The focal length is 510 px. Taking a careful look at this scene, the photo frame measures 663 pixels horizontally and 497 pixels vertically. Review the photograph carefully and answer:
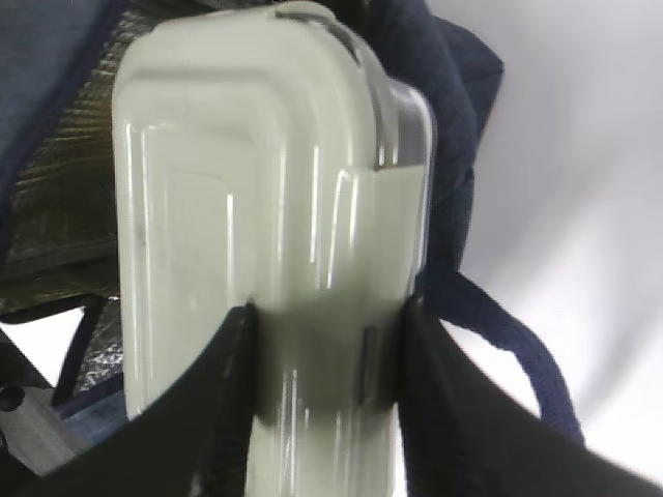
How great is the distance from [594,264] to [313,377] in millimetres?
192

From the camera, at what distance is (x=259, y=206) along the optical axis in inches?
4.32

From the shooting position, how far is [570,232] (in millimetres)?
253

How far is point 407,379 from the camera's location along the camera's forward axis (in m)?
0.092

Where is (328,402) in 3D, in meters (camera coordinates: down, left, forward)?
(0.037, 0.001, 0.109)

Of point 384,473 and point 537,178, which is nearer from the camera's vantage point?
point 384,473

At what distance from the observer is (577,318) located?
0.251 m

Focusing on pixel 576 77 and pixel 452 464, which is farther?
pixel 576 77

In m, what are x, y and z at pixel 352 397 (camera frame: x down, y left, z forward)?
(0.035, -0.004, 0.107)

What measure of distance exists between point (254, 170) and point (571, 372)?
213mm

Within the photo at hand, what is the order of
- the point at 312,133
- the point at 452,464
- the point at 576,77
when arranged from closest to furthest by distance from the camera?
the point at 452,464, the point at 312,133, the point at 576,77

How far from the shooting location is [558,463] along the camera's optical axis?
62 millimetres

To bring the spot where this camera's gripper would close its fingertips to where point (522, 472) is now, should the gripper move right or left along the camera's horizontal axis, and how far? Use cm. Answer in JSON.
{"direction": "right", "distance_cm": 2.3}

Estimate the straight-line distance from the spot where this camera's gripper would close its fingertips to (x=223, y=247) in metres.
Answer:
0.033

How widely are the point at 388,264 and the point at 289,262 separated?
0.021 metres

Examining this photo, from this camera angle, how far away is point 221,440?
0.068 meters

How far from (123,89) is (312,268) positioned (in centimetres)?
7.8

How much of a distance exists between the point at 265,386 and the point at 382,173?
4.7 cm

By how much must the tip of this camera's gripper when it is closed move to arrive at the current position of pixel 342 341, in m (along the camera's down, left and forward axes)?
(-0.003, -0.003, -0.017)

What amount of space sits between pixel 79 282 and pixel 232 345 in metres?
0.173

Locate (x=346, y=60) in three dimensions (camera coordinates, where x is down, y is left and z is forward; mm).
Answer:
(-32, -2, 96)

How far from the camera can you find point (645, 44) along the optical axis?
9.48 inches

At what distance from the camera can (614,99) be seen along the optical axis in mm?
246

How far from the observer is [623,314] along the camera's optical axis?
0.242 metres

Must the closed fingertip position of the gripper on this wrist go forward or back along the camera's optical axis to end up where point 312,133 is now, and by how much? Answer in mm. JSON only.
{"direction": "back", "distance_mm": 23}

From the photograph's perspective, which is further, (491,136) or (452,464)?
(491,136)

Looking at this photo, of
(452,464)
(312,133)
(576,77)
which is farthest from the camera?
(576,77)
